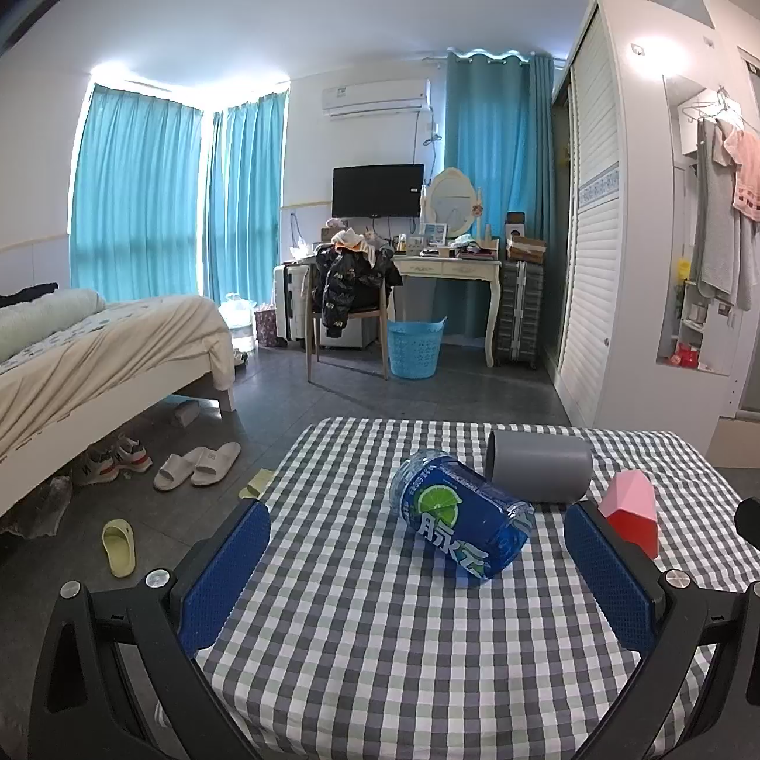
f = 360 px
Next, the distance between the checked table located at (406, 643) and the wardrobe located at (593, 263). Close to 160.2 centimeters.
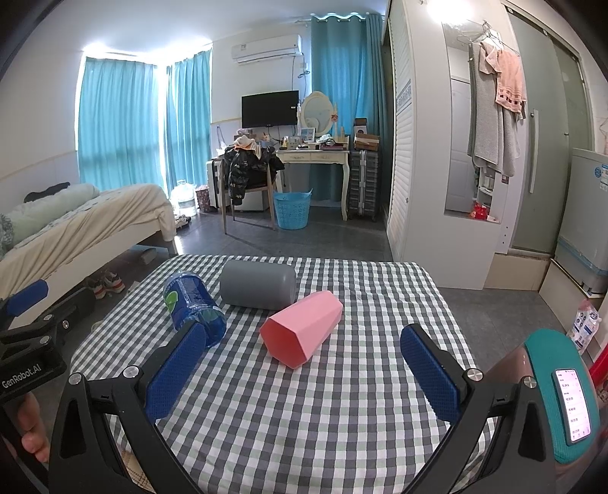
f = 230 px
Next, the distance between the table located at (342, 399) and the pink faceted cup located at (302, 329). Close to 8.8 centimeters.
